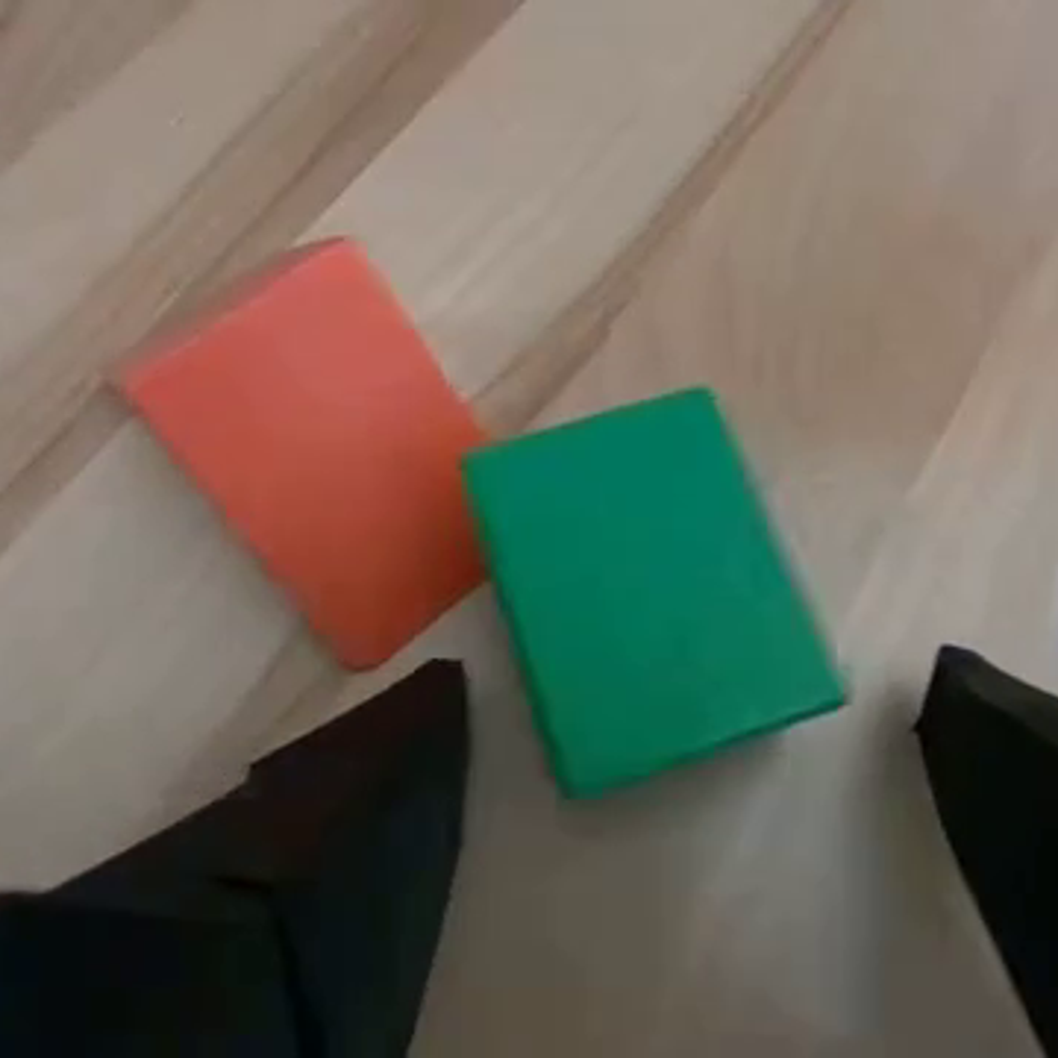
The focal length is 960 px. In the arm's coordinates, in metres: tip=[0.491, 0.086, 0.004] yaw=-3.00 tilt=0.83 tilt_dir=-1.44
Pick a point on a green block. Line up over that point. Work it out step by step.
Green block: pixel (665, 630)
Going straight down, the gripper lands at: (702, 697)
Gap right in the picture ≈ -0.006 m
Gap up in the picture ≈ 0.002 m
Picture right, in the arm's axes = (cos(yaw), sin(yaw)) = (cos(-3.00), sin(-3.00)) = (-0.990, -0.141)
Picture up, in the arm's axes = (-sin(yaw), cos(yaw)) = (0.141, -0.990)
Move = gap right × picture right + gap up × picture up = -0.006 × (-0.990, -0.141) + 0.002 × (0.141, -0.990) = (0.006, -0.001) m
Target = tip + move = (0.491, 0.086) + (0.006, -0.001) = (0.497, 0.085) m
Distance to move = √(0.006² + (-0.001)²) = 0.006 m
Lined up before moving (within 0.02 m)? 0.006 < 0.02, so yes
